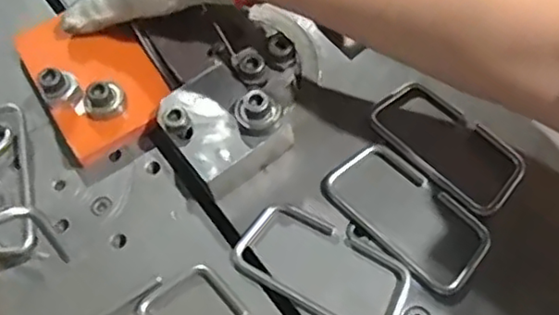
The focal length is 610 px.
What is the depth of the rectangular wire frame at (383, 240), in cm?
37.9
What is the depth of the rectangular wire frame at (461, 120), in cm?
39.8
